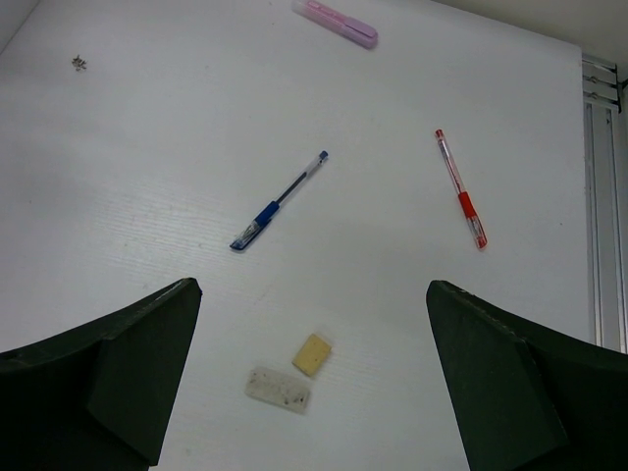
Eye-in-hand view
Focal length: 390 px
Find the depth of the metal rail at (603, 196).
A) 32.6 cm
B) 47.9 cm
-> B)
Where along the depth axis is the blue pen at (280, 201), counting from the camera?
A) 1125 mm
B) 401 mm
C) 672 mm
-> B)
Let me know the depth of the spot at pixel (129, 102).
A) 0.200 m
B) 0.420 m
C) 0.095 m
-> B)
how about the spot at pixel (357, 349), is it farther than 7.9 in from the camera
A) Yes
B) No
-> A)
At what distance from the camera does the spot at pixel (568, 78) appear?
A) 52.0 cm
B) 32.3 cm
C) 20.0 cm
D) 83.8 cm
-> A)
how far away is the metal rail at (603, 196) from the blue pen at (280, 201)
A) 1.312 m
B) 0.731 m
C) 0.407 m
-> C)
